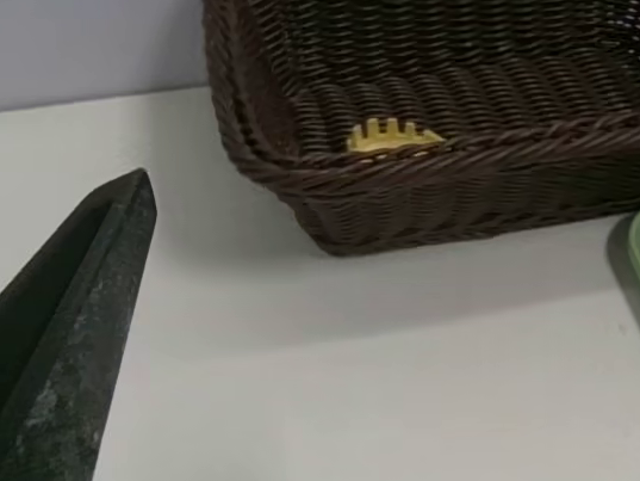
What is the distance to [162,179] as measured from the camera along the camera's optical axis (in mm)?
455

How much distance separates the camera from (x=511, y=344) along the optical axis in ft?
1.20

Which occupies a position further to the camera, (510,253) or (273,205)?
(273,205)

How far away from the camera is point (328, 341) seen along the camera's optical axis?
0.38 metres

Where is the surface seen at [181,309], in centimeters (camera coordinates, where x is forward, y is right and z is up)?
(39.5, -6.9, -3.5)

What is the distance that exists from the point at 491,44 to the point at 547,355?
21.6 centimetres

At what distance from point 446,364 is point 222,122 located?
0.15 metres

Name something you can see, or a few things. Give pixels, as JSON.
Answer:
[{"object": "yellow spoon", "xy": [390, 136]}]

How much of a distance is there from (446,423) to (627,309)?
111 millimetres

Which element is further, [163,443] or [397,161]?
[163,443]

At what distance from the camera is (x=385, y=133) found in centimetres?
45.2

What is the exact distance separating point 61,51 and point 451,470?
1.110 feet

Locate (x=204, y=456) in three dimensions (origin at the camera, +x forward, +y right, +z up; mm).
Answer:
(344, -50, -94)

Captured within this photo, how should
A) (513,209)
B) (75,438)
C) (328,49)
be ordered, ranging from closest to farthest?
1. (75,438)
2. (513,209)
3. (328,49)

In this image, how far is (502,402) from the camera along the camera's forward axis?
348 mm

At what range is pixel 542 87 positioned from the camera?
466 mm

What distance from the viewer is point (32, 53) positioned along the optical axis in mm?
477

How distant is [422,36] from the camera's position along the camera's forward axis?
18.61 inches
